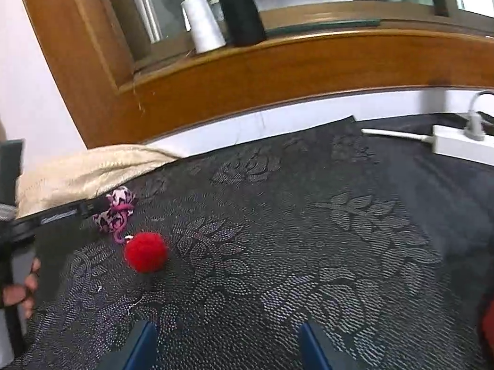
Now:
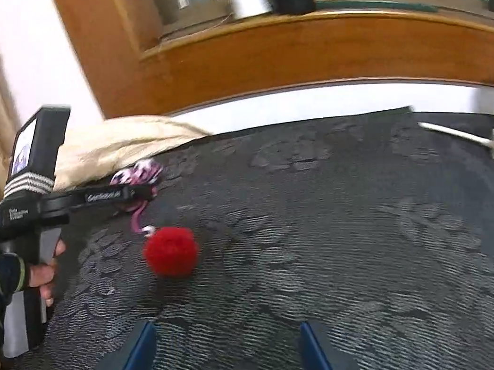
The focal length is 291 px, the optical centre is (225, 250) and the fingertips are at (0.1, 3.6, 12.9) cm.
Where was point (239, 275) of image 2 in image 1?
[200, 266]
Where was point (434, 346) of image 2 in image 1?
[359, 305]
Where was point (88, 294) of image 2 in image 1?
[81, 294]
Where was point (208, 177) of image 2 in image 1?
[177, 193]
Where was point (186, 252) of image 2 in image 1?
[157, 250]
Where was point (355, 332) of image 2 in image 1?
[290, 299]
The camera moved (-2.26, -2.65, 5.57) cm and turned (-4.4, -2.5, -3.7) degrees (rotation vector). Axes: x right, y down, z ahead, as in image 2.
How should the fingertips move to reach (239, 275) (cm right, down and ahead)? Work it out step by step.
In image 1: (200, 266)
Lens distortion: small
Corrected for the turn = (200, 266) rotated by (4.4, 2.5, 3.7) degrees = (213, 242)
Shift in y = 242 − 275 = -33 px
Pixels from centre = 242 − 250 = -8 px
Depth = (focal length × move down − pixels from centre × move ahead) / shift = (291 × (-2.65) − (-8) × 5.57) / (-33) = (-771.15 − (-44.56)) / (-33) = -726.59 / (-33) = 22.0 cm
Right of the camera = (x − centre x) × depth / focal length = (239 − 225) × 22.0 / 291 = 1.1 cm
Down from the camera = (y − centre y) × depth / focal length = (275 − 250) × 22.0 / 291 = 1.9 cm
Offset = (right, down, depth) − fingertips = (1.1, 1.9, 22.0) − (0.1, 3.6, 12.9) = (1.0, -1.7, 9.1) cm
Would closing now pinch that exact spot? no
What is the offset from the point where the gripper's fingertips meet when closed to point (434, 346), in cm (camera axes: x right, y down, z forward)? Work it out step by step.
In image 1: (359, 305)
Lens distortion: too large to triangulate
Estimated depth ≈ 13.4 cm
Right of the camera ≈ 12.5 cm
Down from the camera ≈ 5.8 cm
Offset = (right, down, depth) − fingertips = (12.5, 5.8, 13.4) − (0.1, 3.6, 12.9) = (12.4, 2.2, 0.5) cm
Would closing now pinch that exact spot? no
